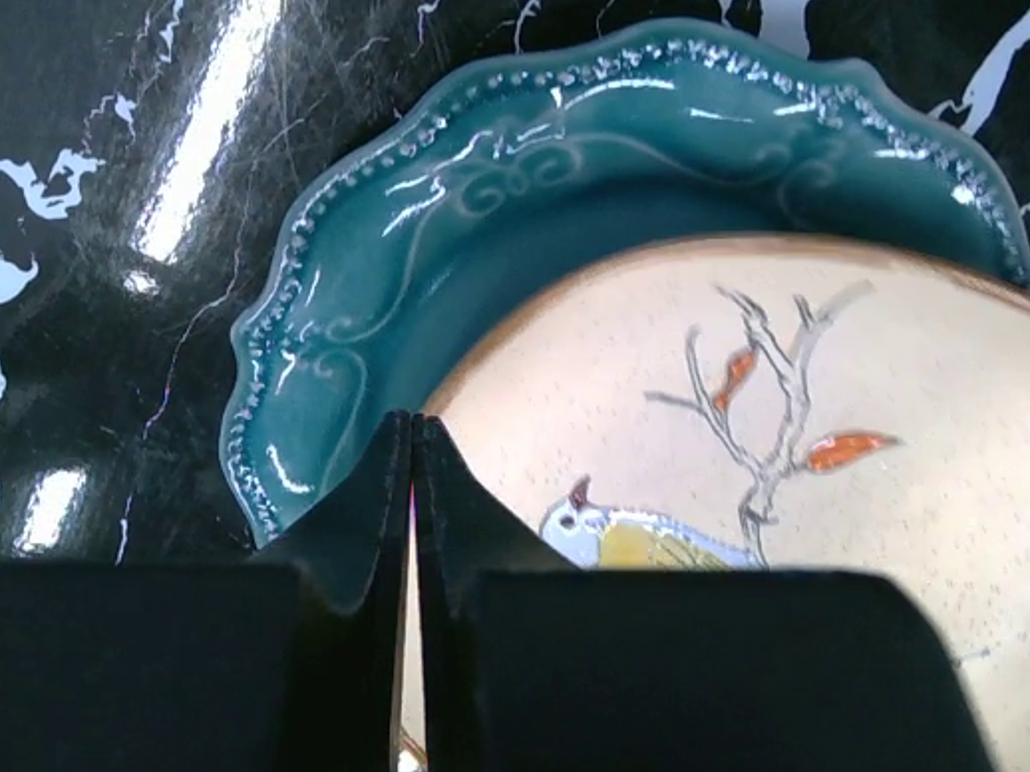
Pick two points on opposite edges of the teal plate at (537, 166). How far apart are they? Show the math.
True size ≈ 16.1 cm
Opposite edges: (233, 344), (944, 125)
Size in pixels = √((944 - 233)² + (344 - 125)²) = 744 px
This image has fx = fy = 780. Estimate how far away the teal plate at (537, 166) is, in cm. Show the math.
Distance = focal length × true size / size in pixels = 780 × 16.1 / 744 = 16.9 cm
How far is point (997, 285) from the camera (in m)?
0.156
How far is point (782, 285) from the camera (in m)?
0.162
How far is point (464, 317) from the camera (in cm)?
19.7
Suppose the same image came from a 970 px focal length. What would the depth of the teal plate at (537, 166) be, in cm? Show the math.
Distance = focal length × true size / size in pixels = 970 × 16.1 / 744 = 21.0 cm
